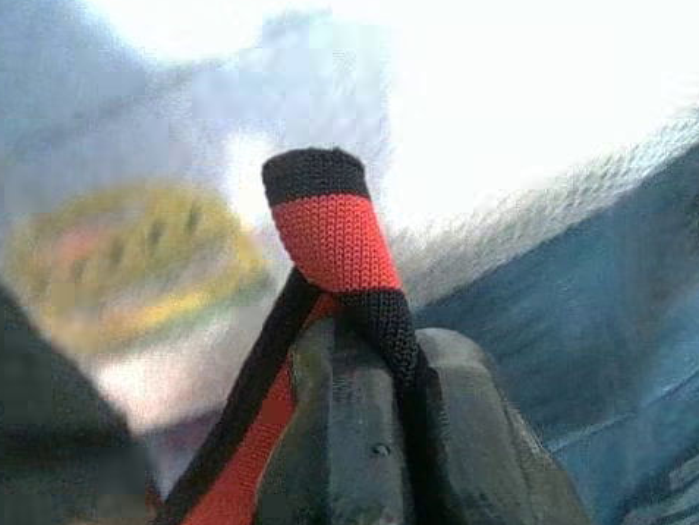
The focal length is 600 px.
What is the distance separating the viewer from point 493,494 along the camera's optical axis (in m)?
0.058

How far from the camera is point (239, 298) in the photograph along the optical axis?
233mm

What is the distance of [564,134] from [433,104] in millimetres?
67

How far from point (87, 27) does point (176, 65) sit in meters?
0.023

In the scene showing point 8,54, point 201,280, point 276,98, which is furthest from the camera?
point 201,280

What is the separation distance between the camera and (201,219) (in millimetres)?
195

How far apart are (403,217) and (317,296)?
14.7 cm

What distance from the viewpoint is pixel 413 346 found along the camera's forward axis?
0.077 meters

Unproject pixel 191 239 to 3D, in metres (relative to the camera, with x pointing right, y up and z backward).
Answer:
(-0.054, 0.008, -0.200)

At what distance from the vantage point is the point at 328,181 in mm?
81

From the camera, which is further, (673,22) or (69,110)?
(673,22)

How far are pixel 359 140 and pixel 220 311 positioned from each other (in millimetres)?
90

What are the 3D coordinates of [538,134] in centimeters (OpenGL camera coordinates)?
(7.3, 4.9, -22.6)

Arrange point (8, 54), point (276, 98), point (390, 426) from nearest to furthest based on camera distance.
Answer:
point (390, 426)
point (8, 54)
point (276, 98)

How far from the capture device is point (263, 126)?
0.177 metres

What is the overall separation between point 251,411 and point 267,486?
4.1cm

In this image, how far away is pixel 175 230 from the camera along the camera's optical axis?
19.4 cm

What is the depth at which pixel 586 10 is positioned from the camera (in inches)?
7.71

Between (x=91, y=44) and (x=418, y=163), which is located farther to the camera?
(x=418, y=163)

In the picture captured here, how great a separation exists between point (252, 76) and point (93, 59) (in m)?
0.042

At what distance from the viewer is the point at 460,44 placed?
186 millimetres

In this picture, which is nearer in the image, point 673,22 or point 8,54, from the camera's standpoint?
point 8,54

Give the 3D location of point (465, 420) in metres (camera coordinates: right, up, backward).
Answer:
(0.013, -0.018, -0.065)
